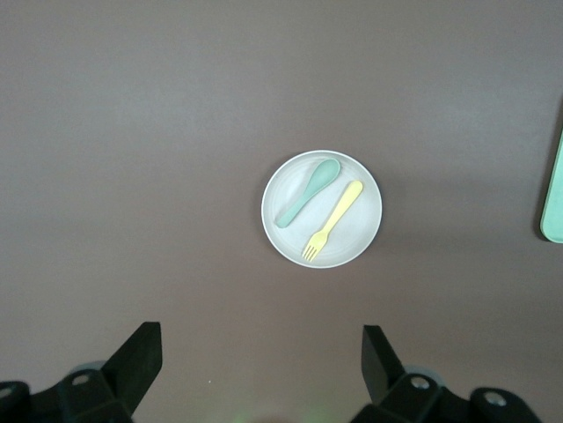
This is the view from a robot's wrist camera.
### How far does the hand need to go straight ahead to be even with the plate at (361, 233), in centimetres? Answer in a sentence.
In the gripper's forward direction, the gap from the tips to the plate at (361, 233) measures 42.4 centimetres.

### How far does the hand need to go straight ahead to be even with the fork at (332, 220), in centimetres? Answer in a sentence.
In the gripper's forward direction, the gap from the tips to the fork at (332, 220) measures 42.2 centimetres.

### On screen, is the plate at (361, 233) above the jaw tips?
Yes.

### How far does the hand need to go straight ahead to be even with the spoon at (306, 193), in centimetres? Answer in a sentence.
In the gripper's forward direction, the gap from the tips to the spoon at (306, 193) measures 41.2 centimetres.

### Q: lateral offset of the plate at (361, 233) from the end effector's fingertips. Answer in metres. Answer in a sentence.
I need to move sideways to line up with the plate at (361, 233), and the move is 0.142 metres to the right.

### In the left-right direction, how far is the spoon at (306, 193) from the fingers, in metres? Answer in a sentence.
I need to move sideways to line up with the spoon at (306, 193), and the move is 0.047 metres to the right.

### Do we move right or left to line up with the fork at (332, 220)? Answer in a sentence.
For alignment with the fork at (332, 220), the direction of travel is right.

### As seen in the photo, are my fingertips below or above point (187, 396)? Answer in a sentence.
The fingertips appear above point (187, 396) in the photo.

